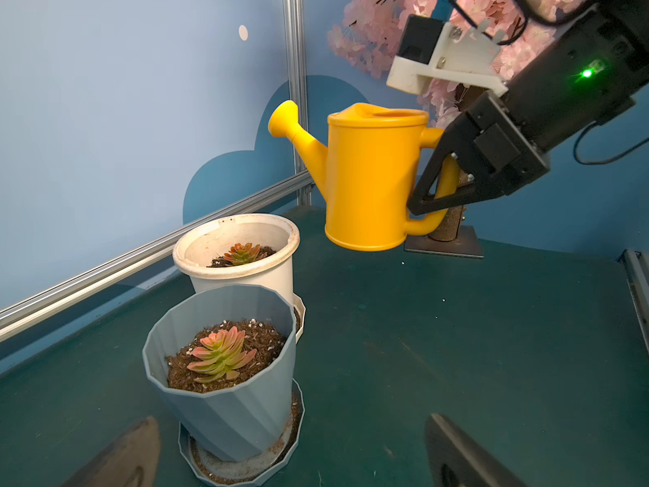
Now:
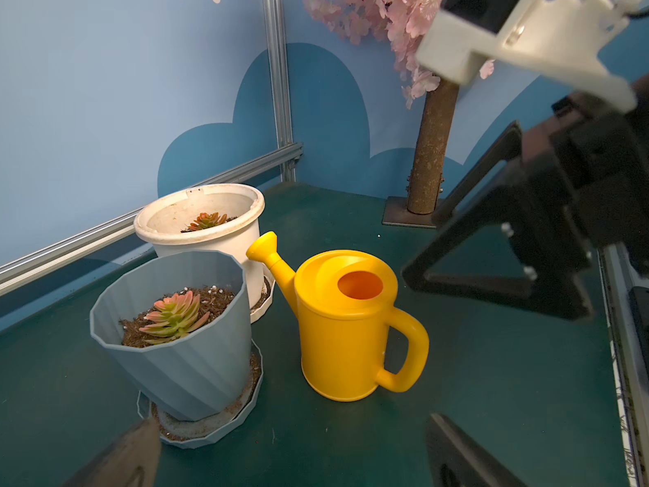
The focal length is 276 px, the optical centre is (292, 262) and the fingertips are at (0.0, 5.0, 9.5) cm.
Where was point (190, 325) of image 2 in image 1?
[236, 362]
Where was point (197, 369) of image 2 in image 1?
[252, 413]
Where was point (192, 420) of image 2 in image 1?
[235, 461]
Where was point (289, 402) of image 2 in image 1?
[331, 441]
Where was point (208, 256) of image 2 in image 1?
[250, 290]
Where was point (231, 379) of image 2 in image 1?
[278, 419]
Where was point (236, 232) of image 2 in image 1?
[276, 266]
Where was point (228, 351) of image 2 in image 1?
[279, 392]
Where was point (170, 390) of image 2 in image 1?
[221, 433]
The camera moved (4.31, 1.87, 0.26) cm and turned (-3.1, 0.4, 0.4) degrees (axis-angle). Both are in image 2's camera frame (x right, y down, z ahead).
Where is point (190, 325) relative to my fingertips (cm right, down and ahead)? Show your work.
In image 1: (236, 362)
Lens distortion: small
With the camera's turn undone = (236, 362) rotated by (3.1, -0.4, -0.4) degrees = (236, 346)
Parallax in x = 236 - 190 = 46 px
Pixels from centre = 236 - 292 = -56 px
Depth = (focal length * move right - pixels from centre * move ahead) / parallax = (276 * 4.31 - (-56) * 0.26) / 46 = (1189.56 - (-14.56)) / 46 = 1204.12 / 46 = 26.2 cm
Right of the camera ~ -9.6 cm
Down from the camera ~ 5.5 cm
Offset = (right, down, depth) - fingertips = (-9.6, 5.5, 26.2) - (0.0, 5.0, 9.5) = (-9.6, 0.5, 16.7) cm
If I closed now, would that point be between the fingertips? no
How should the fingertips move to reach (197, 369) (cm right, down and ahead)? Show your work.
In image 1: (252, 413)
Lens distortion: small
With the camera's turn undone = (252, 413) rotated by (3.1, -0.4, -0.4) degrees = (252, 395)
Parallax in x = 252 - 197 = 55 px
Pixels from centre = 252 - 292 = -40 px
Depth = (focal length * move right - pixels from centre * move ahead) / parallax = (276 * 4.31 - (-40) * 0.26) / 55 = (1189.56 - (-10.4)) / 55 = 1199.96 / 55 = 21.8 cm
Right of the camera ~ -7.5 cm
Down from the camera ~ 7.9 cm
Offset = (right, down, depth) - fingertips = (-7.5, 7.9, 21.8) - (0.0, 5.0, 9.5) = (-7.5, 2.9, 12.3) cm
If I closed now, would that point be between the fingertips? no
